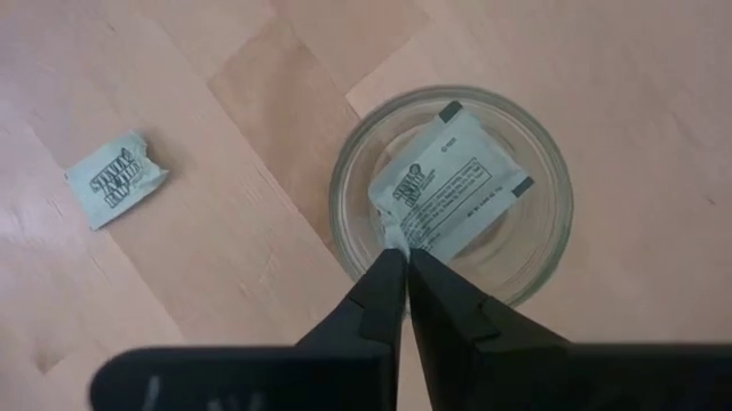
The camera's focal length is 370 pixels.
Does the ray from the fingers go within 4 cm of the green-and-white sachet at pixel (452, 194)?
Yes.
